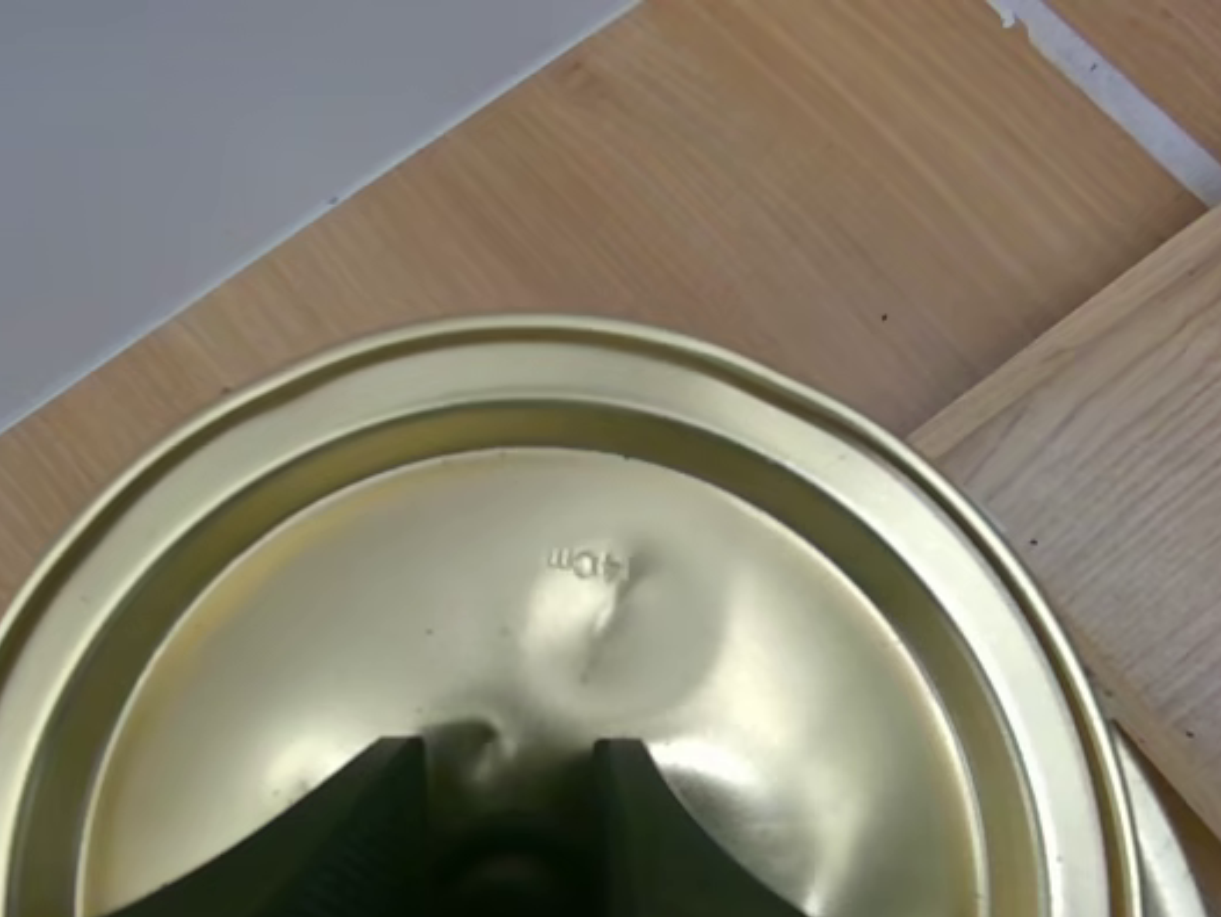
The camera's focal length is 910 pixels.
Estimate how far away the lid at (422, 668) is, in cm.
13.3
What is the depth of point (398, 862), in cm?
11.2
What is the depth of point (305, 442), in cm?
14.2
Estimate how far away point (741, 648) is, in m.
0.139
